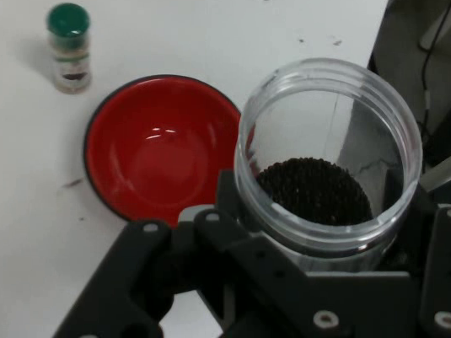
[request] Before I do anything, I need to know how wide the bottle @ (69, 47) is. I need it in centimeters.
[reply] 3.5
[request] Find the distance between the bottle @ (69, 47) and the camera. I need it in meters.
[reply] 0.458
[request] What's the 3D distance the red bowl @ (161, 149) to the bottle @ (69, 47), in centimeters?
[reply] 13.2
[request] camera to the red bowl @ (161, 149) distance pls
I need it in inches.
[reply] 20.3
